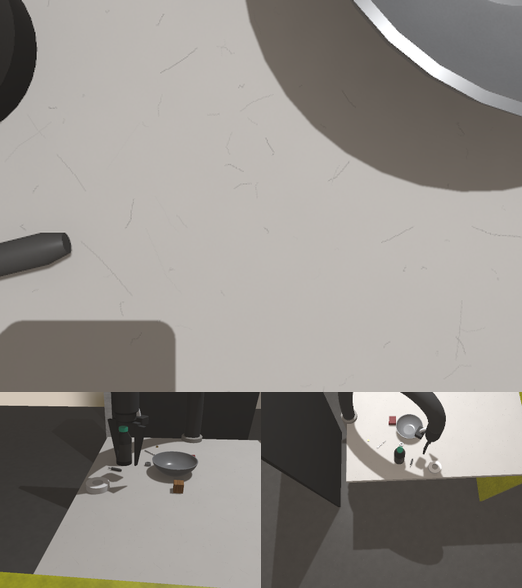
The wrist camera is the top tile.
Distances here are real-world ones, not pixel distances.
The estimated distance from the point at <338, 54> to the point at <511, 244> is 8.2cm.
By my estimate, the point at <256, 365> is 16.3cm from the camera.
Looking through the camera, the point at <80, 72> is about 16.5cm away.
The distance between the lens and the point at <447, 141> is 16.5cm.
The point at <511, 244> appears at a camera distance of 16.4cm.
